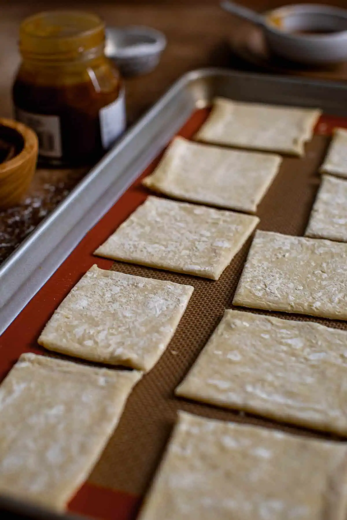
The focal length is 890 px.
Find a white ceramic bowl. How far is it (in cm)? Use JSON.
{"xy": [134, 48], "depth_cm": 76.5}
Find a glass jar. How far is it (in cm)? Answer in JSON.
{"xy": [68, 88], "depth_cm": 60.5}
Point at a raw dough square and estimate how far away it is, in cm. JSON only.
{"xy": [180, 237], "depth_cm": 56.9}
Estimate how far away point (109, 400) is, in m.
0.464
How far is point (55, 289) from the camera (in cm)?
53.8
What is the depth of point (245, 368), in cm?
48.1
